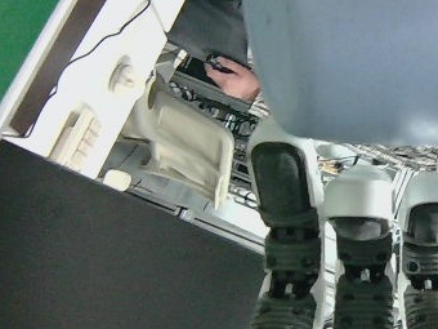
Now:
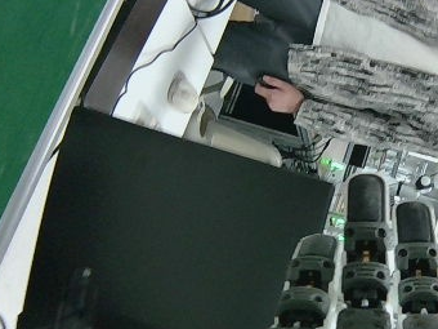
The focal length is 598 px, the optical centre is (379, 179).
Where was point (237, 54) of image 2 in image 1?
[194, 30]
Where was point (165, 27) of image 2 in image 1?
[110, 15]
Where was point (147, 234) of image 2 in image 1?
[57, 295]
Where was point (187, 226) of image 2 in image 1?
[106, 291]
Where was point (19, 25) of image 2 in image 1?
out of view
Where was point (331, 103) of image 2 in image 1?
hidden
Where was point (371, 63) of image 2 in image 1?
hidden
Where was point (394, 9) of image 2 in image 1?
hidden
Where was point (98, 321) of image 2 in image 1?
out of view
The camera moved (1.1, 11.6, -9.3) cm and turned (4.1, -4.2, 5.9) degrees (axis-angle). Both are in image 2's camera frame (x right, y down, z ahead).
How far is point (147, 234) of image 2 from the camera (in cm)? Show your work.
Same point in image 1: (57, 295)
Lens distortion: small
Corrected for the turn = (57, 295) rotated by (-4.1, 4.2, -5.9) degrees = (122, 365)
Parallax in y = 365 − 234 = 131 px
Pixels from centre = 365 − 179 = 186 px
Depth = (focal length × move down − pixels from centre × move ahead) / parallax = (598 × 11.6 − 186 × (-9.3)) / 131 = (6936.8 − (-1729.8)) / 131 = 8666.6 / 131 = 66.2 cm
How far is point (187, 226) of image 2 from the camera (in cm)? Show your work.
Same point in image 1: (106, 291)
Lens distortion: small
Corrected for the turn = (106, 291) rotated by (-4.1, 4.2, -5.9) degrees = (168, 357)
Parallax in y = 357 − 226 = 131 px
Pixels from centre = 357 − 179 = 178 px
Depth = (focal length × move down − pixels from centre × move ahead) / parallax = (598 × 11.6 − 178 × (-9.3)) / 131 = (6936.8 − (-1655.4)) / 131 = 8592.2 / 131 = 65.6 cm
